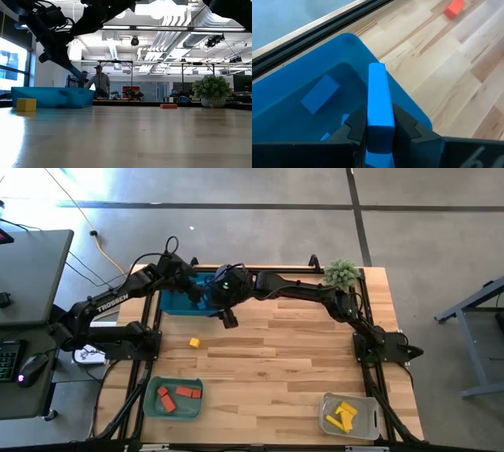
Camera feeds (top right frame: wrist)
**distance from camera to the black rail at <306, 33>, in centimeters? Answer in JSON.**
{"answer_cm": 27.1}

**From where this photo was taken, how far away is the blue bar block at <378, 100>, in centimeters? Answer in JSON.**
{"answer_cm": 9.4}

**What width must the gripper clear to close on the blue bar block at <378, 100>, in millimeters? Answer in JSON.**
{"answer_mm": 14}

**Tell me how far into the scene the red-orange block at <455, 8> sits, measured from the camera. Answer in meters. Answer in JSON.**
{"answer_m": 0.374}

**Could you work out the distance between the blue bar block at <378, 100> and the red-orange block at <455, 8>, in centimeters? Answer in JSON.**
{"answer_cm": 41.0}

